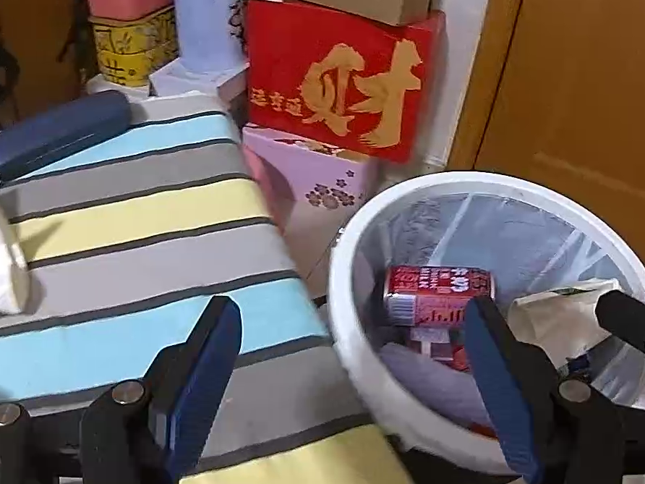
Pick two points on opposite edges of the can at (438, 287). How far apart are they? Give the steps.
Actual span ≈ 4.8 cm
Opposite edges: (438, 326), (439, 266)
Apparent span = √((439 - 438)² + (326 - 266)²) = 60 px
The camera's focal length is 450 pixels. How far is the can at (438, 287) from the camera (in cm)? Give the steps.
Distance = focal length × actual span / apparent span = 450 × 4.8 / 60 = 36.0 cm
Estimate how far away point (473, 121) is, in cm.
99.8
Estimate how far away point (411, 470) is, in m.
0.198
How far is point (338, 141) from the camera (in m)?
1.000
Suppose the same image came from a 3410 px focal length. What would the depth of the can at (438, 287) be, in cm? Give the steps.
Distance = focal length × actual span / apparent span = 3410 × 4.8 / 60 = 272.8 cm
